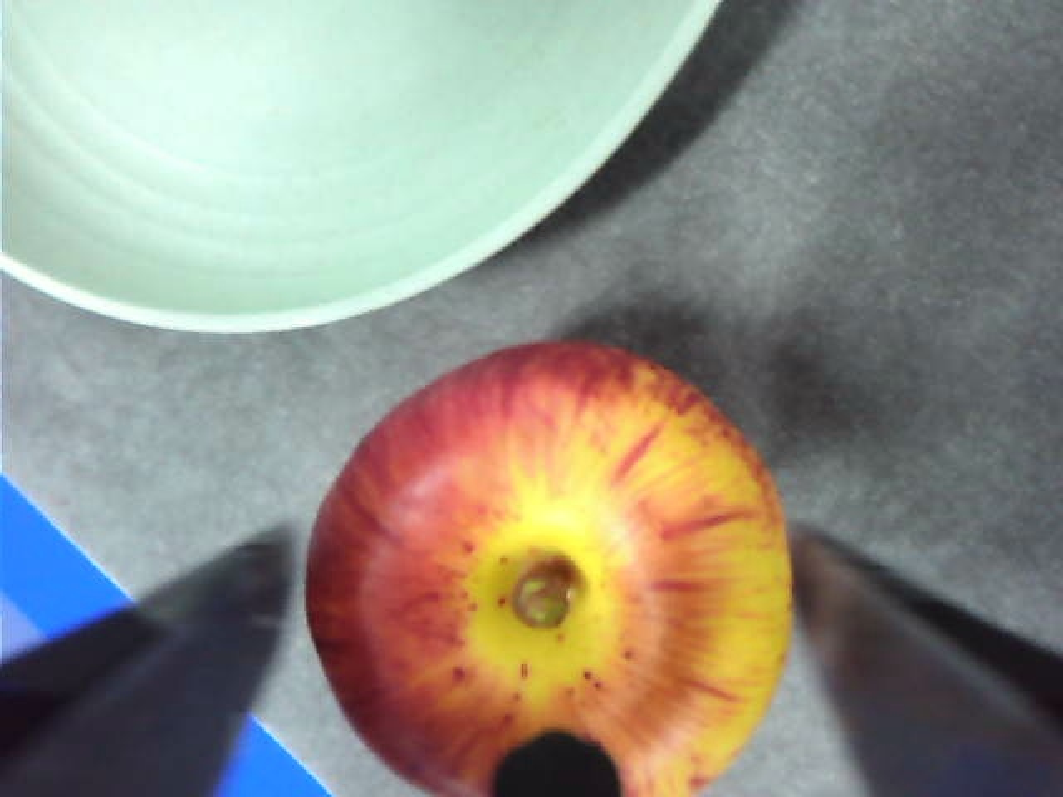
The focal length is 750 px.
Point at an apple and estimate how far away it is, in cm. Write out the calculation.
Position in the image: (548, 547)
Opposite edges: (308, 568), (788, 568)
Apparent size = 788 − 308 = 480 px
Real size ≈ 6.4 cm
Depth = focal length × real size ÷ apparent size = 750 × 6.4 ÷ 480 = 10.0 cm
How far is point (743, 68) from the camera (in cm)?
14.0
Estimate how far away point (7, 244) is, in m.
0.15
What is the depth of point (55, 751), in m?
0.07
